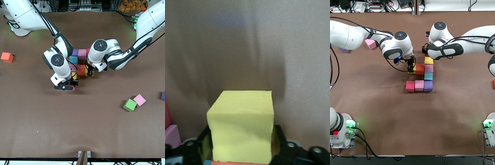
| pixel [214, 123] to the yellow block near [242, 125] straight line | 27 millimetres |
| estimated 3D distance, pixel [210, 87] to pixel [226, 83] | 23 millimetres |
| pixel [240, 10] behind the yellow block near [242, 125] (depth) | 26 millimetres |
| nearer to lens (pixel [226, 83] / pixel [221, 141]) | pixel [221, 141] |
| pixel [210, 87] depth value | 181 millimetres |
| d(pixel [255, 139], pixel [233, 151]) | 27 millimetres |
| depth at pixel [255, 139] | 126 millimetres |
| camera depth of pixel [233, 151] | 133 millimetres |
